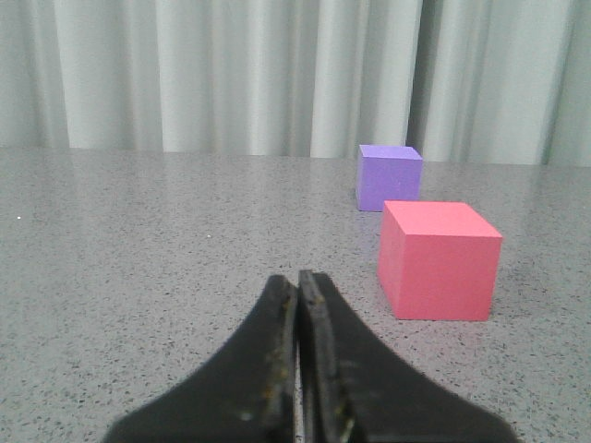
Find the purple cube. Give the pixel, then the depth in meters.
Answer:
[388, 178], 0.468 meters

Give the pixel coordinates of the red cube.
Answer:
(439,261)

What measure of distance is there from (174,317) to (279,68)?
48.0 centimetres

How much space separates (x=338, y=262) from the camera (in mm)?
363

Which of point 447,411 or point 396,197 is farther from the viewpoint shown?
point 396,197

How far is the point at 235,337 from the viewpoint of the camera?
8.6cm

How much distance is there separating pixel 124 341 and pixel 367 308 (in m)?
0.151

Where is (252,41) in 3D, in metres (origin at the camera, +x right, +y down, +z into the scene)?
(-0.063, -0.229, 0.655)

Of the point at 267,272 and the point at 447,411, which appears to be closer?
the point at 447,411

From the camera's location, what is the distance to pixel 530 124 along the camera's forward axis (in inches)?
27.18

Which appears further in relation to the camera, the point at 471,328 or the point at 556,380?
the point at 471,328

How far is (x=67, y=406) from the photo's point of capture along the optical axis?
0.214 metres

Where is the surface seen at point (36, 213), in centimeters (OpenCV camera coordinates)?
(-25.0, 1.2, 43.9)

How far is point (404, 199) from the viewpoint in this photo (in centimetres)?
47.7

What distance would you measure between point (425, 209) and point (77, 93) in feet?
1.856

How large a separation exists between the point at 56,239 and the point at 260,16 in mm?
414

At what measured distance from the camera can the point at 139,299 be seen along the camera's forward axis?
11.92 inches

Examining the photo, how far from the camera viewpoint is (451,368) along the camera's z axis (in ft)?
0.815

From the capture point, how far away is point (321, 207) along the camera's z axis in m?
0.486
